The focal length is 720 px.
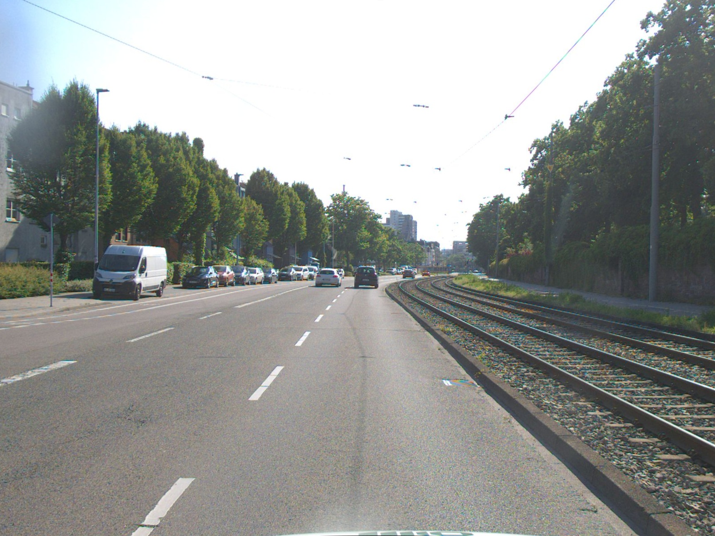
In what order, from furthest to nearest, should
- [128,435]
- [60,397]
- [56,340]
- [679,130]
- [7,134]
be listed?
[7,134], [679,130], [56,340], [60,397], [128,435]

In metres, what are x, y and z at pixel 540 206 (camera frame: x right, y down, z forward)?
(18.49, -5.98, 72.37)

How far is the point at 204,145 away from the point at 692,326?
50665 millimetres

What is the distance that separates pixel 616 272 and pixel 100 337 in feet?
97.5

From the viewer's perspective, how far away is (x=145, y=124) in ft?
179

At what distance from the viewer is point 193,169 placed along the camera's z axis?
5861cm

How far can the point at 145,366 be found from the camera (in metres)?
11.4

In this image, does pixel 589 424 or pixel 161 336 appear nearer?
pixel 589 424

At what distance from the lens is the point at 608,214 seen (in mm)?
59960

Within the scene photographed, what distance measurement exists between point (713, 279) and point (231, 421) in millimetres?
25565

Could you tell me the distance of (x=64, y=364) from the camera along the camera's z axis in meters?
11.5

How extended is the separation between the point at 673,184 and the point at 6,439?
118 ft

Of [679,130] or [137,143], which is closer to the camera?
[679,130]

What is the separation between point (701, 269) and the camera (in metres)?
28.7

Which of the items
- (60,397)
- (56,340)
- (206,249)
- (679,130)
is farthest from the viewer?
(206,249)

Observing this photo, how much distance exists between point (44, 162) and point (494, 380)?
33149 millimetres

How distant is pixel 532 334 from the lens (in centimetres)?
1827

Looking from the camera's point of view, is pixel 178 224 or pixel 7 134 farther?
pixel 178 224

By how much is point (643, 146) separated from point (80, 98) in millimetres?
29119

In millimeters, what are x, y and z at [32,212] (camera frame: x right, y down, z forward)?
(-16763, -2737, 37725)

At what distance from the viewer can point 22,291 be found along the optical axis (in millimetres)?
30953

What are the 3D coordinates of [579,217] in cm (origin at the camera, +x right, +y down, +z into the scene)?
(1896, -414, 6102)

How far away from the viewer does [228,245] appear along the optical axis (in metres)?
71.5
